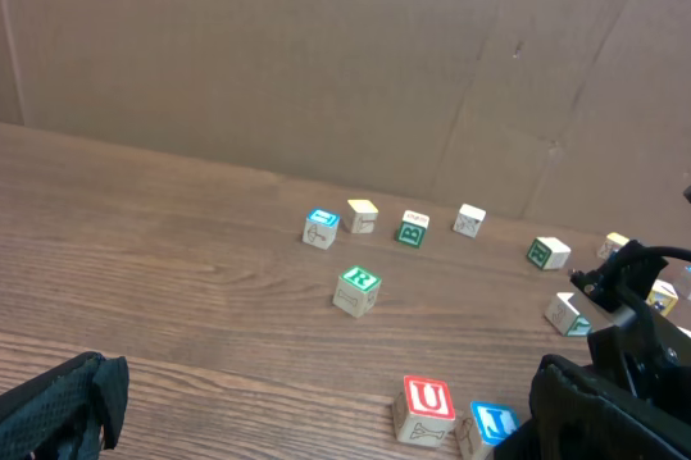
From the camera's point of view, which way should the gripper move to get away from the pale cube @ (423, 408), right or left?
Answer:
left
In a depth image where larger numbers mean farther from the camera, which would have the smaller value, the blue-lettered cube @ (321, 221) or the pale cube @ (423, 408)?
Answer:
the pale cube
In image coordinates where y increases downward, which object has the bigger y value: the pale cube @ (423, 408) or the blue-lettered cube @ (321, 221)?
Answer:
the pale cube
